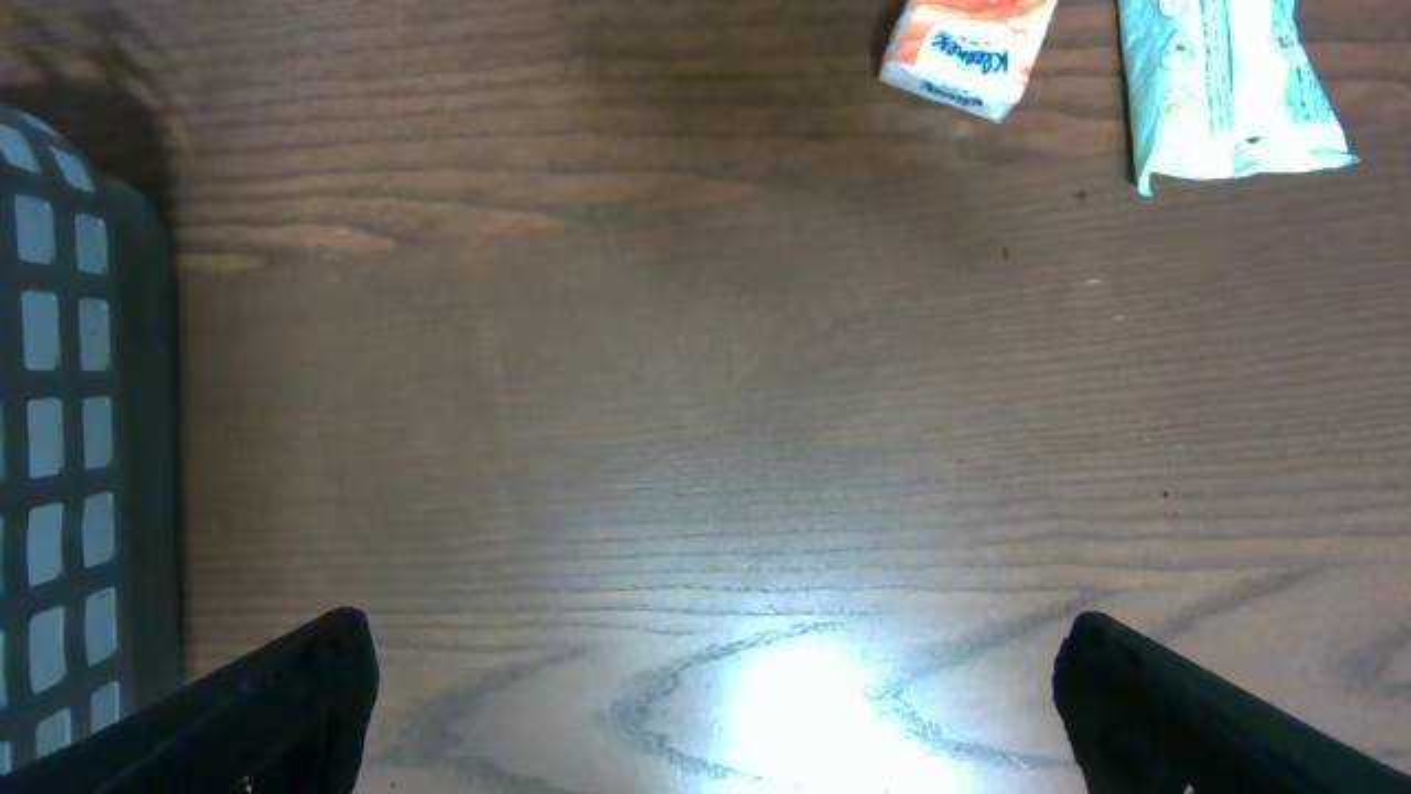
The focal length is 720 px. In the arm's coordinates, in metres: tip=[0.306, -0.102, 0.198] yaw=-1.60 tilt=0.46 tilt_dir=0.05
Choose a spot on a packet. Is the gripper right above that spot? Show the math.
Packet: at (1231, 111)
Spot straight below the gripper: (727, 479)
Gap right in the image ~ 0.191 m
Gap up in the image ~ 0.147 m
Image right, in the arm's axes = (cos(yaw), sin(yaw)) = (cos(-1.60), sin(-1.60)) = (-0.029, -1.000)
Image up, in the arm's axes = (-sin(yaw), cos(yaw)) = (1.000, -0.029)
Move = gap right * image right + gap up * image up = 0.191 * (-0.029, -1.000) + 0.147 * (1.000, -0.029) = (0.141, -0.195) m
New position = tip + move = (0.306, -0.102) + (0.141, -0.195) = (0.447, -0.297) m
Length of the move = sqrt(0.141**2 + (-0.195)**2) = 0.241 m
Lined up (within 0.02 m)? 0.241 >= 0.02, so no
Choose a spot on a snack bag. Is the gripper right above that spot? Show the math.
Snack bag: at (962, 51)
Spot straight below the gripper: (727, 479)
Gap right in the image ~ 0.086 m
Gap up in the image ~ 0.166 m
Image right, in the arm's axes = (cos(yaw), sin(yaw)) = (cos(-1.60), sin(-1.60)) = (-0.029, -1.000)
Image up, in the arm's axes = (-sin(yaw), cos(yaw)) = (1.000, -0.029)
Move = gap right * image right + gap up * image up = 0.086 * (-0.029, -1.000) + 0.166 * (1.000, -0.029) = (0.164, -0.091) m
New position = tip + move = (0.306, -0.102) + (0.164, -0.091) = (0.470, -0.193) m
Length of the move = sqrt(0.164**2 + (-0.091)**2) = 0.188 m
Lined up (within 0.02 m)? 0.188 >= 0.02, so no
